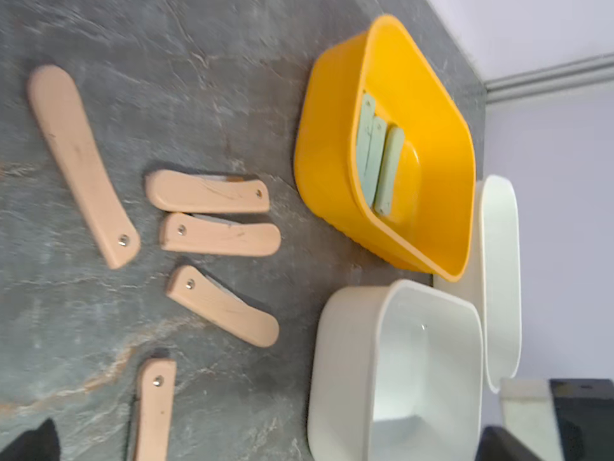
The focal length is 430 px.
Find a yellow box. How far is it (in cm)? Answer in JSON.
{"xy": [436, 173], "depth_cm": 49.3}
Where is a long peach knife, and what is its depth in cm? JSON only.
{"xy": [54, 98], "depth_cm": 20.7}
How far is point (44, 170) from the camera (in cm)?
21.2
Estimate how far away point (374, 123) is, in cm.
42.9
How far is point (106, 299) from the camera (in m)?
0.233
